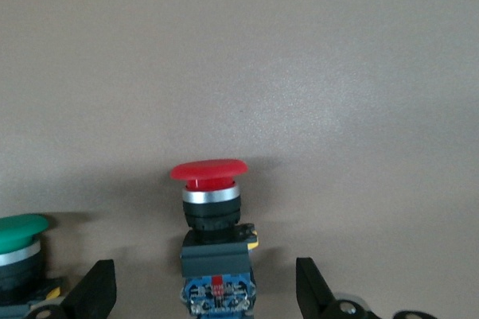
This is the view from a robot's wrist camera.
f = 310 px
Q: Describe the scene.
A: A red mushroom-style push button with a dark body and a blue lower part lies on a plain grey surface. Part of a similar green button shows at the left edge. Two black gripper fingers reach in from the bottom of the view.
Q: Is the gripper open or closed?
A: Open
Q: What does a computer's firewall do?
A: Filters network traffic
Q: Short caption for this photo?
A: Push buttons on a plain surface
Q: State the distance between the gripper fingertips and the red button at (208, 199). Use centimeters. Just the number.
A: 4
